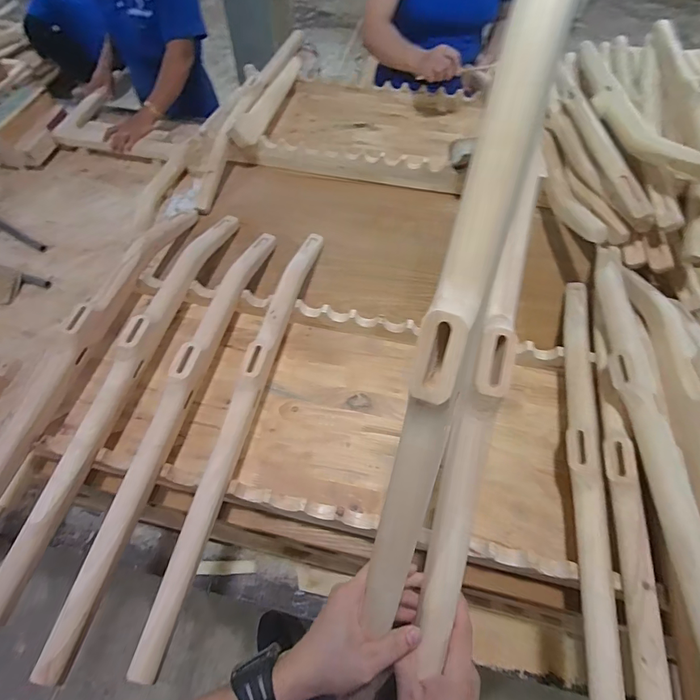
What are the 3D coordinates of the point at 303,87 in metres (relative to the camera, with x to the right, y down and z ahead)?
(-0.133, -0.729, 1.152)

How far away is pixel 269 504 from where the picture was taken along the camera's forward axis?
0.54 m

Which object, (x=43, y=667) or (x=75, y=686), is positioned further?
(x=75, y=686)

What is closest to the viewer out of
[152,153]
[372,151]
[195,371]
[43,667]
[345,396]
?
[43,667]

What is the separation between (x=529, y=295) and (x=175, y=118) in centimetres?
132.8

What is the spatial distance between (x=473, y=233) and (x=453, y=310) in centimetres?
5.2

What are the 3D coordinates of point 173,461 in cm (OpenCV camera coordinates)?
(-26.7, 16.9, 59.9)

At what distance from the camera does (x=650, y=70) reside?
3.328 feet

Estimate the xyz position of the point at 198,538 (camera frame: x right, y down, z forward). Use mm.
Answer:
(-189, 234, 492)

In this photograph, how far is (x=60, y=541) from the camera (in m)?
0.69

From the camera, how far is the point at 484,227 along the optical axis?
0.27m

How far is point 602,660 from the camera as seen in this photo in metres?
0.45

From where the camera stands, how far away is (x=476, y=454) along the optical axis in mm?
392

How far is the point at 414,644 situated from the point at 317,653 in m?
0.09

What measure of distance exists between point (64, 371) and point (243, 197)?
54.7 cm

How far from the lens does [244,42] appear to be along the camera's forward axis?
1.65 metres

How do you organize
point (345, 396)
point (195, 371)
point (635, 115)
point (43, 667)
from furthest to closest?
point (635, 115)
point (345, 396)
point (195, 371)
point (43, 667)

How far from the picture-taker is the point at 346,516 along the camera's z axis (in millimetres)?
536

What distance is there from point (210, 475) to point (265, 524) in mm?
123

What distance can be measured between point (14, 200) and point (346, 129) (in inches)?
38.08

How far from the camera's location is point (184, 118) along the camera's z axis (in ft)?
4.75

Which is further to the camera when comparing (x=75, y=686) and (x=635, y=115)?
(x=75, y=686)

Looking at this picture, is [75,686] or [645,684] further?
[75,686]
